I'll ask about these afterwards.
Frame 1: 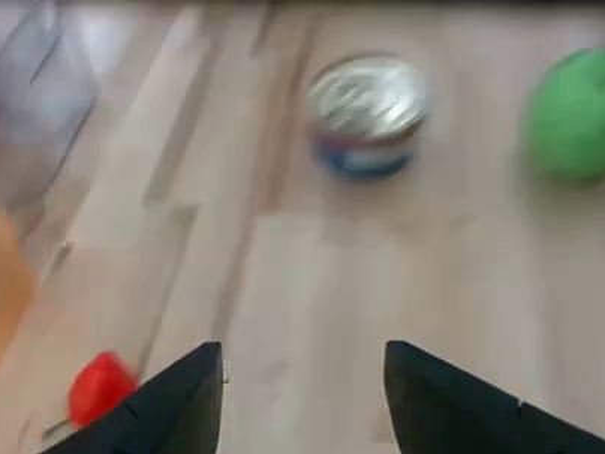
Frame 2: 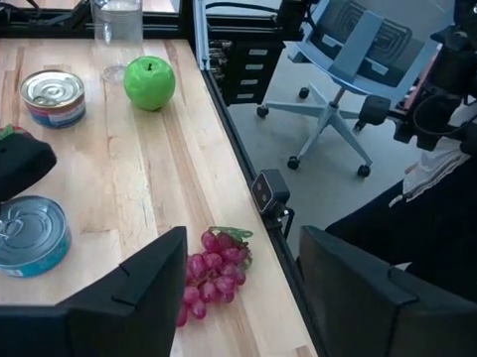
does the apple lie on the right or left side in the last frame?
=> left
